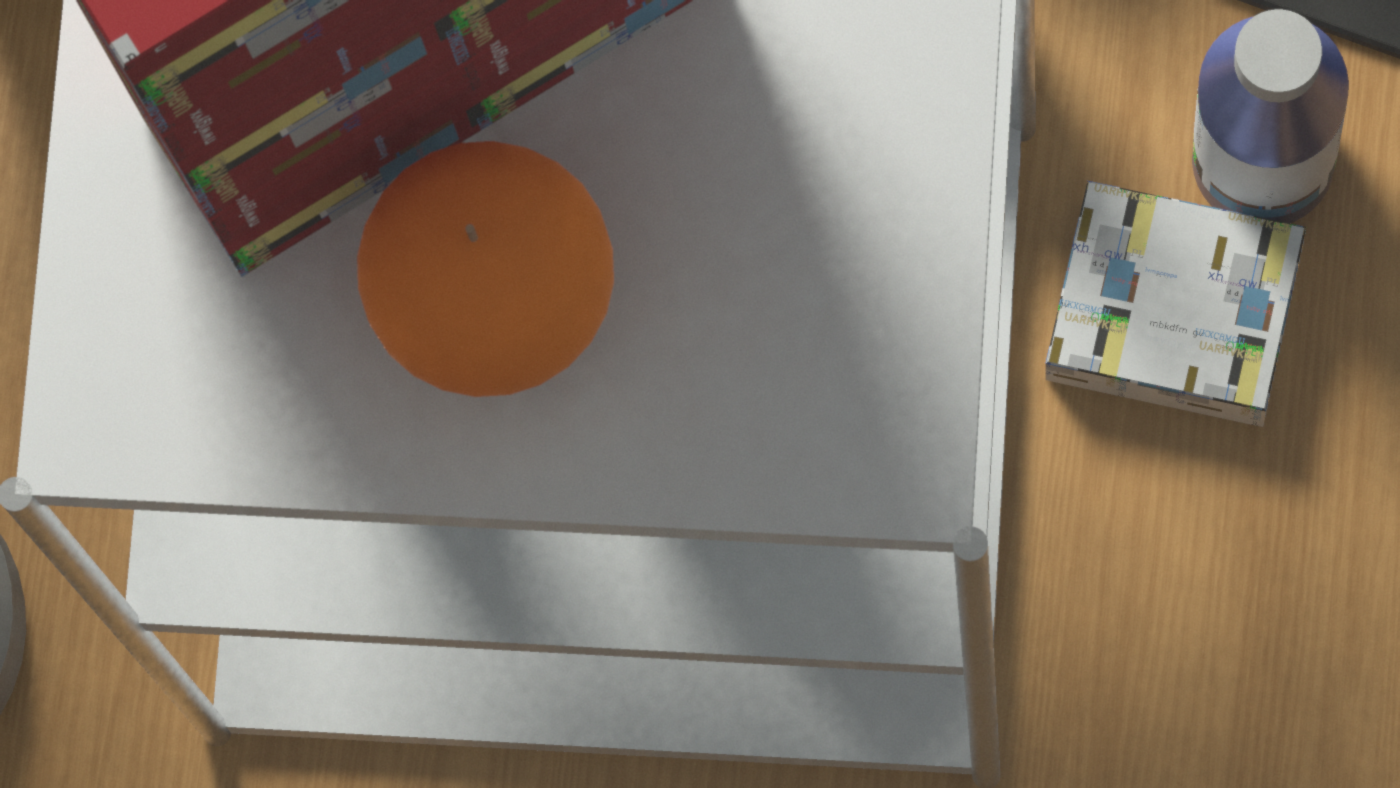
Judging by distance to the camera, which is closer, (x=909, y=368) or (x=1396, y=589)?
(x=909, y=368)

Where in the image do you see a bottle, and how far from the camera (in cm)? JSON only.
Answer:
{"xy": [1269, 117], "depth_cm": 191.0}

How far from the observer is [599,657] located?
198.0 cm

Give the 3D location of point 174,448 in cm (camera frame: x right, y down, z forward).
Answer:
(-15.6, 1.6, 160.7)

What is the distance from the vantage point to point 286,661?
6.520 ft

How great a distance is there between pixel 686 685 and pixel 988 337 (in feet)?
0.783

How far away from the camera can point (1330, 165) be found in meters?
1.979

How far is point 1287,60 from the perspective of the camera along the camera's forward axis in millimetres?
1890

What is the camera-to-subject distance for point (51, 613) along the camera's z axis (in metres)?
2.012

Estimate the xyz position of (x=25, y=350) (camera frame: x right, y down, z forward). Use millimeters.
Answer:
(-254, -16, 2036)

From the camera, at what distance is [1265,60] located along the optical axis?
1891 millimetres

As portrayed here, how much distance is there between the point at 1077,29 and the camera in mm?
2040

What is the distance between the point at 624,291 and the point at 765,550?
20.0 cm

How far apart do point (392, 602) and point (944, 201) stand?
0.281 m

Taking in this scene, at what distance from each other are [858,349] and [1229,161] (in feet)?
1.255

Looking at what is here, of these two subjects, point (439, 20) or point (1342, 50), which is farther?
point (1342, 50)

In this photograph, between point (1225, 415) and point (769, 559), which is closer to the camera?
point (769, 559)

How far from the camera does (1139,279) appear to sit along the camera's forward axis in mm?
1988
